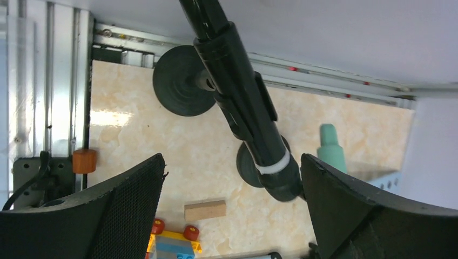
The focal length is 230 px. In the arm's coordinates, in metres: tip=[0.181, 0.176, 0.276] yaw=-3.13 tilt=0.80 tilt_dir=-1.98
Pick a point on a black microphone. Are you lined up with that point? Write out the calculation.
Black microphone: pixel (243, 108)
Spot straight below the gripper: (172, 118)
Gap right in the picture ≈ 0.023 m
Gap up in the picture ≈ 0.031 m
Picture right, in the arm's axes = (cos(yaw), sin(yaw)) = (cos(-3.13), sin(-3.13)) = (-1.000, -0.012)
Picture up, in the arm's axes = (-sin(yaw), cos(yaw)) = (0.012, -1.000)
Move = gap right × picture right + gap up × picture up = 0.023 × (-1.000, -0.012) + 0.031 × (0.012, -1.000) = (-0.023, -0.031) m
Goal = tip + move = (0.181, 0.176) + (-0.023, -0.031) = (0.158, 0.145) m
Length of the move = √((-0.023)² + (-0.031)²) = 0.039 m
Lined up (within 0.02 m)? 0.039 ≥ 0.02, so no
